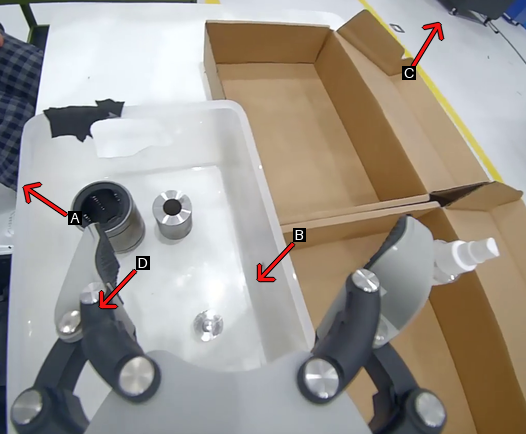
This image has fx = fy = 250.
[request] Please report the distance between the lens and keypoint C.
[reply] It's 234.4 cm away.
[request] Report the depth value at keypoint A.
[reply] About 16.6 cm.
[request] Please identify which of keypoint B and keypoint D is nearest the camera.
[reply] Keypoint D is closer.
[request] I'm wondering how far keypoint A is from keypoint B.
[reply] It's about 21.3 cm.
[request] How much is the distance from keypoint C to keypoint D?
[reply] I'd say 345.8 cm.
